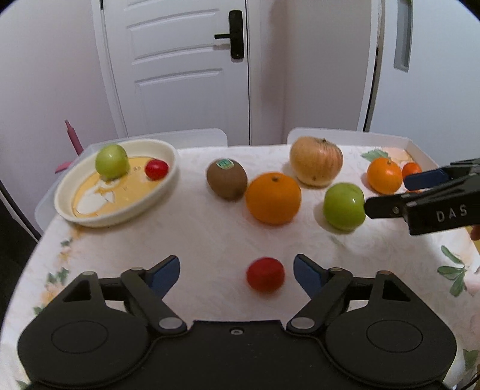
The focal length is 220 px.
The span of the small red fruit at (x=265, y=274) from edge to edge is 32 millimeters.
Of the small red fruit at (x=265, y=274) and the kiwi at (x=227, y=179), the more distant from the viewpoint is the kiwi.
